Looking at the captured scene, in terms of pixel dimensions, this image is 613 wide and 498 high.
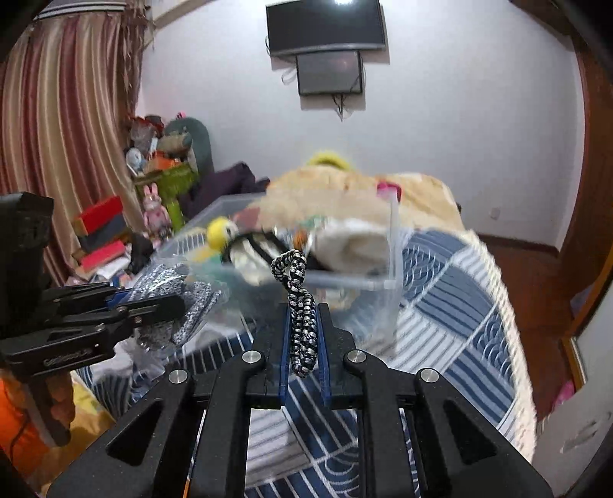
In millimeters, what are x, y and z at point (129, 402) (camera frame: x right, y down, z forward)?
(-165, 144, 152)

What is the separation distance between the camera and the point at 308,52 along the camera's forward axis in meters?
1.041

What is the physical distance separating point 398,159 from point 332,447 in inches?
61.46

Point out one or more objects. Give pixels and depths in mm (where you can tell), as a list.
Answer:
- white towel (352, 241): 182 mm
- bed (451, 290): 200 mm
- wall screen (329, 72): 1089 mm
- clear bin (390, 284)
- black-and-white braided cord (300, 307)

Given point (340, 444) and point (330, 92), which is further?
point (330, 92)

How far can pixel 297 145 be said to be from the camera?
1487 mm

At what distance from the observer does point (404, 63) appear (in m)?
0.970

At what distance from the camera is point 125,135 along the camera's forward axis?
1.441m

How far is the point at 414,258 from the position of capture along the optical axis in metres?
0.255

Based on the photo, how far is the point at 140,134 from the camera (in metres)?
1.464

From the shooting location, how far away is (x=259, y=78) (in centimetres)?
126.7

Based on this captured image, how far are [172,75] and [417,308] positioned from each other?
7.353 feet

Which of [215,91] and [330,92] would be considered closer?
[330,92]

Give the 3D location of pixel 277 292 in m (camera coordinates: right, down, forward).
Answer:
(-0.017, 0.030, 0.185)

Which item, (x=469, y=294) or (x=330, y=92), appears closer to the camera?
(x=469, y=294)

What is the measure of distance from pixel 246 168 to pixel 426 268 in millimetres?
863

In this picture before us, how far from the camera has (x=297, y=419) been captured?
141 millimetres

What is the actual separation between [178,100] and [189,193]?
4.089ft
